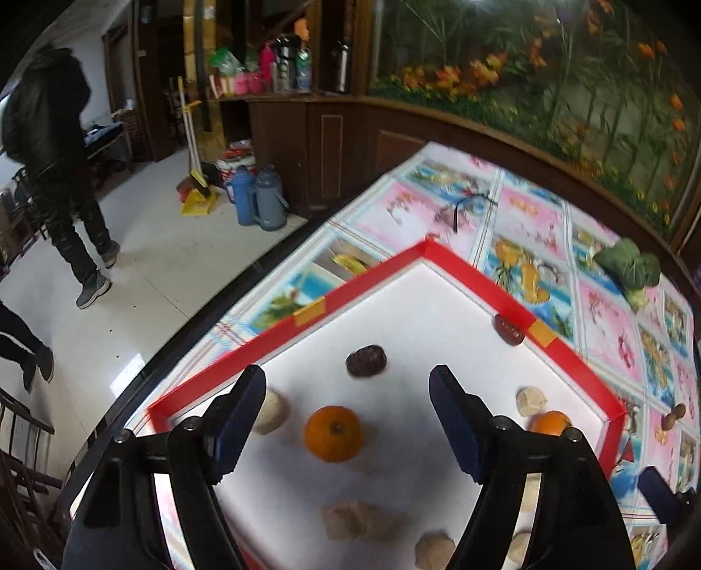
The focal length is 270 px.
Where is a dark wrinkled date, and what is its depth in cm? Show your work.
Position in the image: (368, 361)
Edges: (347, 369), (385, 354)
Size in the image = sqrt((385 - 347)^2 + (369 - 354)^2) = 41 px
Actual size ≈ 2.7 cm
Distance from the camera = focal length * actual size / size in the image = 270 * 2.7 / 41 = 17.8 cm
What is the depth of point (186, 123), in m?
1.23
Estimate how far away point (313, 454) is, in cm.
13.6
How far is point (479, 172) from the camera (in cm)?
40.1
